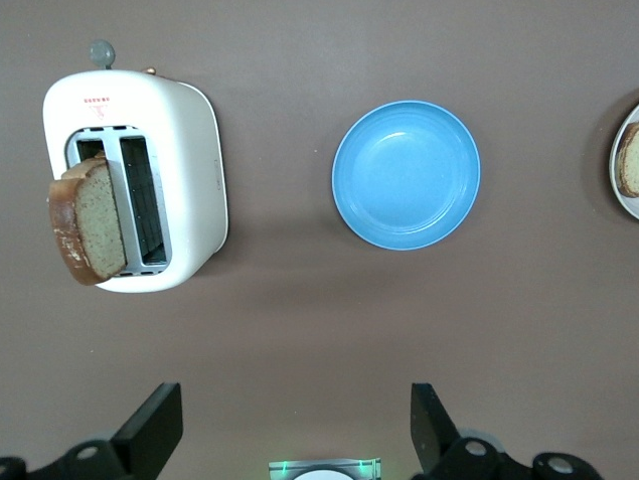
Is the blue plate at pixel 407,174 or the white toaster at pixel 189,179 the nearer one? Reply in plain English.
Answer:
The white toaster is closer to the camera.
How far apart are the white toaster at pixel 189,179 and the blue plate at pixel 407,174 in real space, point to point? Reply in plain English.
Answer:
Looks like 28.9 centimeters.
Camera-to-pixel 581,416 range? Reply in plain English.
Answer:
Maybe 64.6 centimeters.
